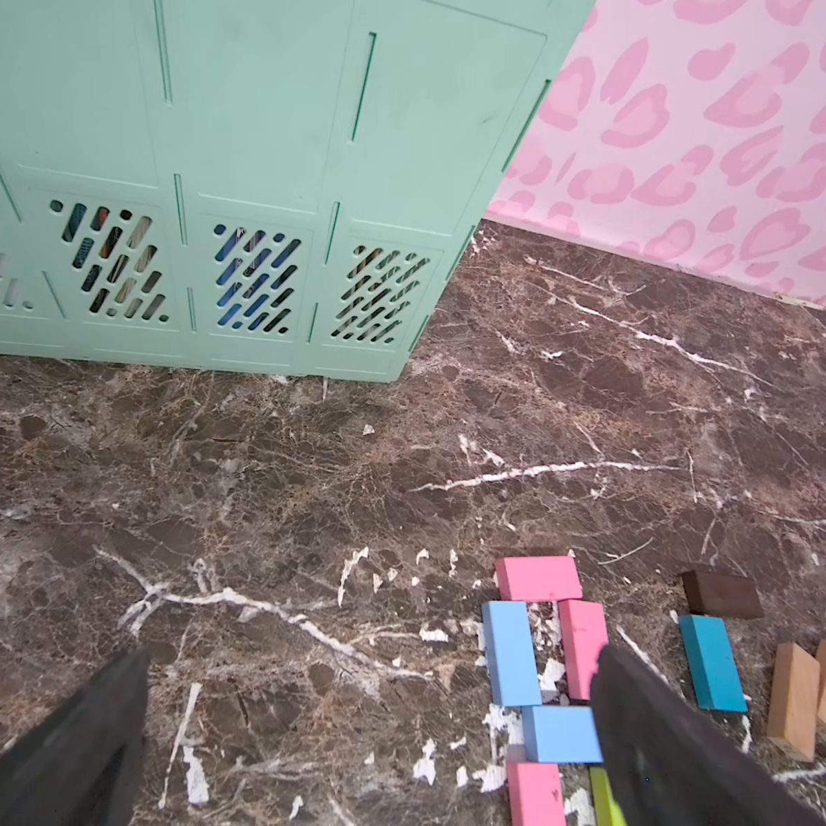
[request] Camera distance of the dark brown block at (720, 595), in cm?
[reply] Around 38.6 cm.
[request] left or right to line up w/ the mint file crate at (146, 182)?
[reply] The mint file crate at (146, 182)? left.
[request] How much left-right adjustment before the fingers are lined up with the dark brown block at (720, 595), in cm?
[reply] Close to 29.1 cm to the right.
[request] The gripper should point straight at the wooden block at (793, 701). How far must it move in each in-plane direction, in cm?
[reply] You'd go 32.0 cm to the right and 25.3 cm down.
[request] In which direction and by how much should the end effector translate sideways to align with the red block at (532, 577), in cm?
[reply] 11.8 cm to the right, more or less.
[request] Quick check: fingertips to the wooden block at (793, 701), along the approach axis, how far, in cm?
[reply] 15.7 cm along the approach axis.
[request] What up/down adjustment of the end effector, in its own frame, centers it on the mint file crate at (146, 182), in cm?
[reply] Looks like 8.0 cm up.
